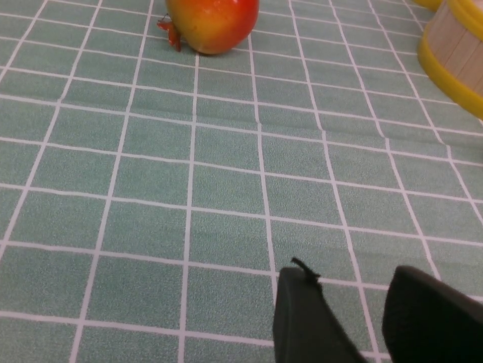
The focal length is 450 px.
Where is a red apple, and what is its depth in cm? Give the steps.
Pixel: (214, 23)
Endpoints: (159, 27), (253, 27)
Apparent size = 253 − 159 = 94 px
Actual size ≈ 8.2 cm
Distance from the camera = focal length × actual size ÷ apparent size = 450 × 8.2 ÷ 94 = 39.3 cm
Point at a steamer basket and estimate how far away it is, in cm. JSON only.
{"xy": [456, 44], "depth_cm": 39.5}
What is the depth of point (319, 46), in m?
0.44
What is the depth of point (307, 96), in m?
0.38
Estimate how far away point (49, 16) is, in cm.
41.0
